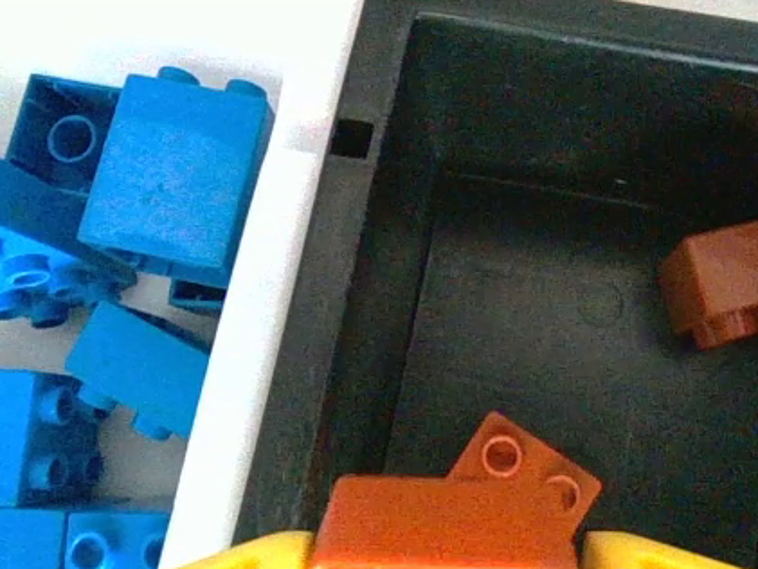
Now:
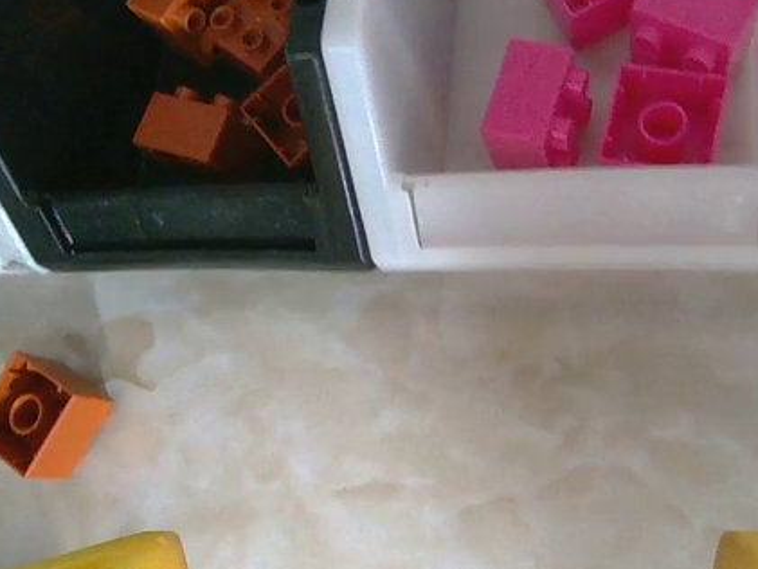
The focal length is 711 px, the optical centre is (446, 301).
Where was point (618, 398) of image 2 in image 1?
out of view
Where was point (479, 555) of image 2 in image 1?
out of view
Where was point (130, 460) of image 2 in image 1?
out of view
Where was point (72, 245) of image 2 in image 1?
out of view
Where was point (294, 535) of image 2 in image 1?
out of view
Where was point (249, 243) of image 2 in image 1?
out of view
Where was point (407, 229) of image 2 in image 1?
out of view
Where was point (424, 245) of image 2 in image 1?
out of view
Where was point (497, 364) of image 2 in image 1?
out of view
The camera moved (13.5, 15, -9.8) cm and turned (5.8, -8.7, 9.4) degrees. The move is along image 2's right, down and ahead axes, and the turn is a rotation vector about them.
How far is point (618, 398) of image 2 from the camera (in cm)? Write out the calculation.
Same point in image 1: out of view, so can't triangulate
Depth by eye: about 21.0 cm
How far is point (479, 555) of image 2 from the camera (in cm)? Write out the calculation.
Same point in image 1: out of view, so can't triangulate
Depth by eye: about 20.9 cm
